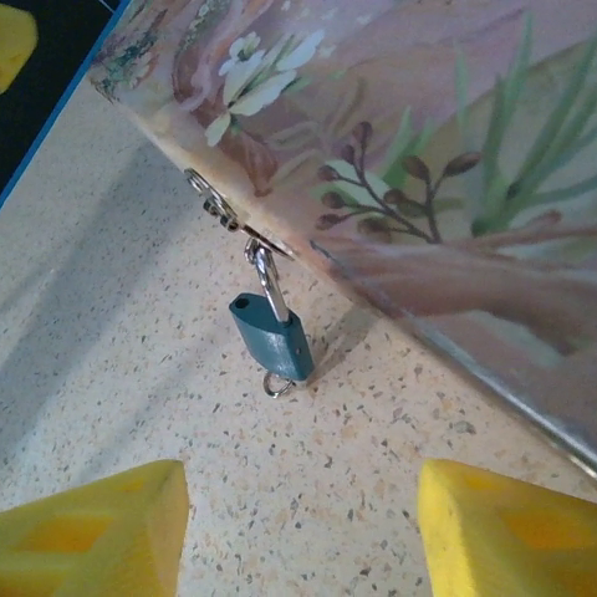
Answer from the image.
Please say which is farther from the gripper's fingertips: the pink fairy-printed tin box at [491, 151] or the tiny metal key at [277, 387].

The tiny metal key

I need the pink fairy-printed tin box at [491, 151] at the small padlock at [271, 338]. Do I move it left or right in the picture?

Left

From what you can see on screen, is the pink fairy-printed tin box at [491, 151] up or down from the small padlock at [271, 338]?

Up

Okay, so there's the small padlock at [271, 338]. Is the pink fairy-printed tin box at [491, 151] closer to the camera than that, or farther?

Closer

